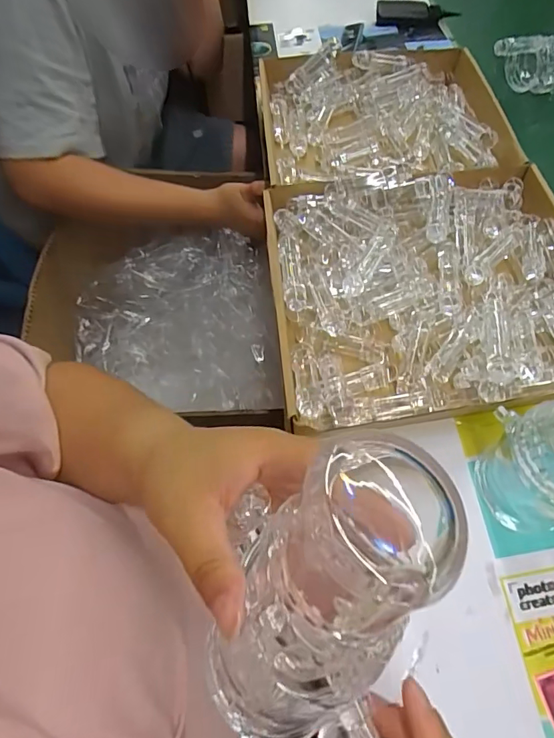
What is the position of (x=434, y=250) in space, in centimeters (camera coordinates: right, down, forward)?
(17.7, -13.7, 47.9)

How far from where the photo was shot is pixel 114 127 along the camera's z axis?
0.807m

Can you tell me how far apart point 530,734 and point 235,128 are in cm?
110.5

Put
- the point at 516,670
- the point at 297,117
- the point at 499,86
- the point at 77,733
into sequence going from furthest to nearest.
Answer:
the point at 499,86 > the point at 297,117 > the point at 516,670 > the point at 77,733

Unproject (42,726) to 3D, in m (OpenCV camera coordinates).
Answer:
(-0.092, 0.143, 0.230)

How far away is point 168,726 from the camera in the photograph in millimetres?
278

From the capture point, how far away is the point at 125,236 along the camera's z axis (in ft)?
2.645

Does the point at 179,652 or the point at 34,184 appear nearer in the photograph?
the point at 179,652

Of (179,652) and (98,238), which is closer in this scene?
(179,652)

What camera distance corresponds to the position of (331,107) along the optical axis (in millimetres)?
598

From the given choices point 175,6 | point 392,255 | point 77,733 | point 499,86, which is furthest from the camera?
point 175,6

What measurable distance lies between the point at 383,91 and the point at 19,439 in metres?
0.600

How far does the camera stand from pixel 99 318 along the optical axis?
0.711 meters

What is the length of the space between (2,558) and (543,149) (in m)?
0.847

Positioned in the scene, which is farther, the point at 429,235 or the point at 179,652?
the point at 429,235

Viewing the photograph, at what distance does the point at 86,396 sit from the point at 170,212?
14.93 inches

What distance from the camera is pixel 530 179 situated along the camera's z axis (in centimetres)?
48.7

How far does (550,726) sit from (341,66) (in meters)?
0.742

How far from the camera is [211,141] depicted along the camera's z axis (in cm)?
103.8

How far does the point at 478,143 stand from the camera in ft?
1.789

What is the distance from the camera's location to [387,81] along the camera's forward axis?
59.6cm

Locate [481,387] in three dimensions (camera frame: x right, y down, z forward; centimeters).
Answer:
(18.4, 1.2, 39.1)

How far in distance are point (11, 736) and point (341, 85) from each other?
707 millimetres
